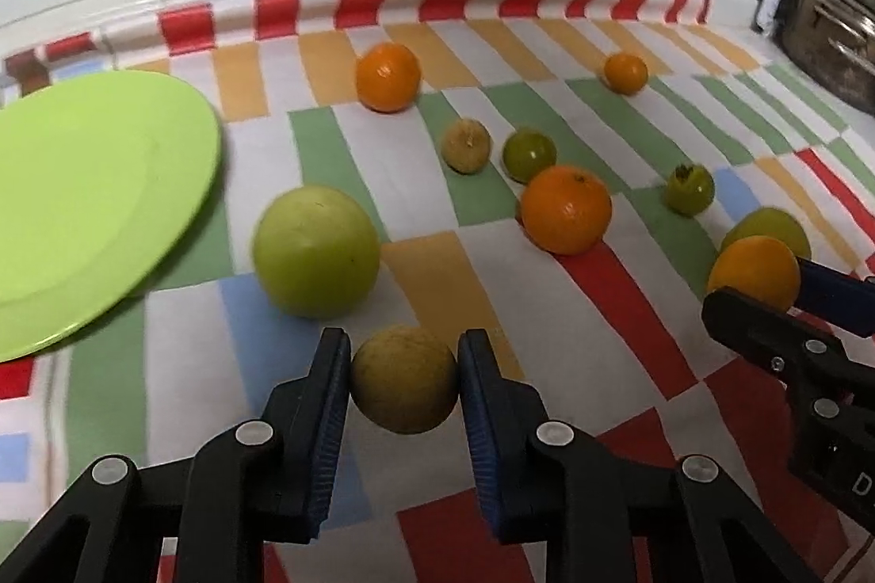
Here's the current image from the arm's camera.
> How wide is the large green fruit at column 314, row 250, for grasping purposes?
About 2 inches
> Pick the nearer of the green plate and the large green fruit at column 314, row 250.
The large green fruit
